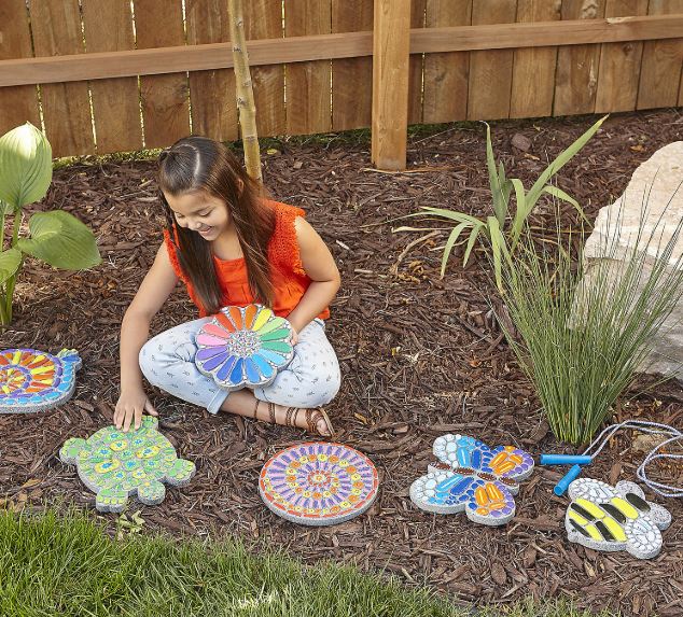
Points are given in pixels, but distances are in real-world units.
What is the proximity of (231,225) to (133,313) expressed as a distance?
43 cm

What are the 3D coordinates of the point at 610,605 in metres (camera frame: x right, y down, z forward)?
(0.67, 0.74, 2.46)

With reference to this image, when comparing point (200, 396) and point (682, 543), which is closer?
point (682, 543)

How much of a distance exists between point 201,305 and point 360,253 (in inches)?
33.7

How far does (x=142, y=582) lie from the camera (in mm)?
2484

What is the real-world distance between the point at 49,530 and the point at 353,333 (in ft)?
4.30

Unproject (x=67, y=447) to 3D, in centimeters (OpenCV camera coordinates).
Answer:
(-82, 41, 294)

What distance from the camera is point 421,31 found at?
444 cm

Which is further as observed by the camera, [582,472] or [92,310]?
[92,310]

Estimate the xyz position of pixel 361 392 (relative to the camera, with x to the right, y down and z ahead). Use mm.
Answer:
(66, 277, 3250)

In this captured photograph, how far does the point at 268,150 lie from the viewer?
4.61m

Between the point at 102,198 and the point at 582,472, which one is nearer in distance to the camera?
the point at 582,472

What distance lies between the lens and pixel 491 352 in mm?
3416

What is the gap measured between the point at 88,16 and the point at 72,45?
142 millimetres

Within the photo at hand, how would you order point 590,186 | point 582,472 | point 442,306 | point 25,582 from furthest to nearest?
1. point 590,186
2. point 442,306
3. point 582,472
4. point 25,582

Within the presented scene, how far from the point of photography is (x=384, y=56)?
164 inches

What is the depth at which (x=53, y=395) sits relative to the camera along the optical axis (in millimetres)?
3139

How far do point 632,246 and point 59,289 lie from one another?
208cm

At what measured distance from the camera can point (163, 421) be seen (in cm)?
310

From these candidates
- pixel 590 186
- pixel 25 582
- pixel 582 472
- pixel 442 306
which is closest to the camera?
pixel 25 582

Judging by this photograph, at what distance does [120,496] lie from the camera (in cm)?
275

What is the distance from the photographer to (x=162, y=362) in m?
3.08

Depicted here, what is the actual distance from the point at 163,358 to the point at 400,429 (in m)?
0.77
